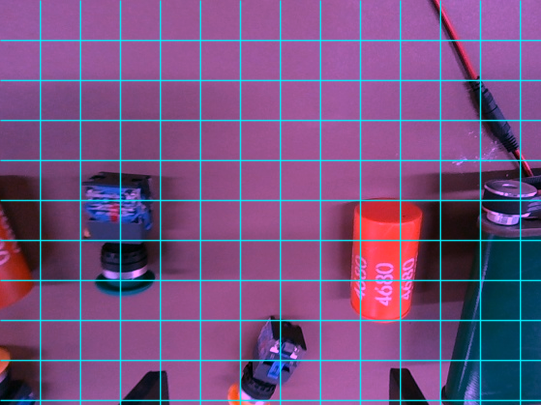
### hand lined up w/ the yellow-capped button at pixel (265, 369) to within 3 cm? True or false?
false

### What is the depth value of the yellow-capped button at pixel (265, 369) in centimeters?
~29.2 cm

